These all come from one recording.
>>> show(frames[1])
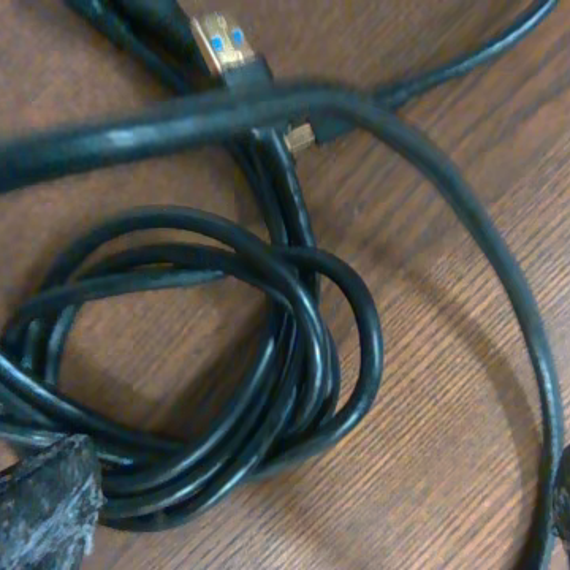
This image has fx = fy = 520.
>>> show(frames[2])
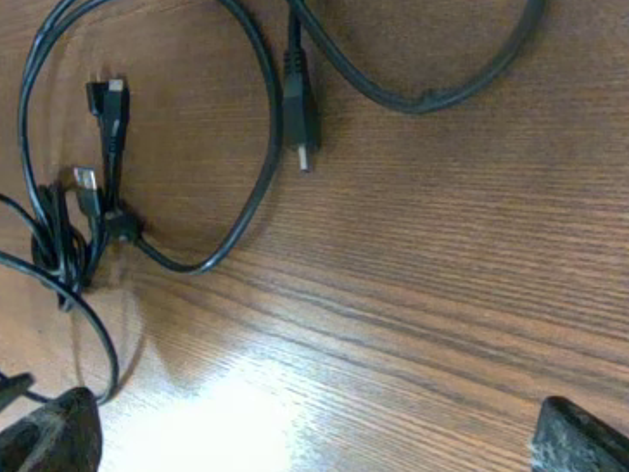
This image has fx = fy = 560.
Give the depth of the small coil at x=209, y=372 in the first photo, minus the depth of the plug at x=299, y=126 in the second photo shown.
-8.9 cm
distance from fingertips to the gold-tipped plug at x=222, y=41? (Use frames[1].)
11.4 cm
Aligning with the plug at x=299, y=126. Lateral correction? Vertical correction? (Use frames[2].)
1.1 cm left; 0.9 cm up
